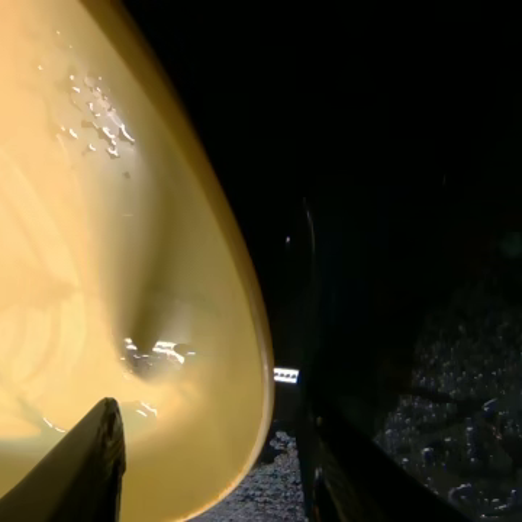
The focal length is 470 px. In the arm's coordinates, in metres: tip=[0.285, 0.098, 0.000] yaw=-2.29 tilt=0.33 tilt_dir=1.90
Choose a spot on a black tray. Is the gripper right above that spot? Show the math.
Black tray: pixel (496, 286)
Spot straight below the gripper: (204, 399)
Error right in the image ≈ 0.046 m
Error up in the image ≈ 0.037 m
Image right, in the arm's axes = (cos(yaw), sin(yaw)) = (cos(-2.29), sin(-2.29)) = (-0.659, -0.752)
Image up, in the arm's axes = (-sin(yaw), cos(yaw)) = (0.752, -0.659)
Move = error right × image right + error up × image up = 0.046 × (-0.659, -0.752) + 0.037 × (0.752, -0.659) = (-0.002, -0.059) m
Goal = tip + move = (0.285, 0.098) + (-0.002, -0.059) = (0.283, 0.039) m
Distance to move = √((-0.002)² + (-0.059)²) = 0.059 m
Lined up (within 0.02 m)? 0.059 ≥ 0.02, so no
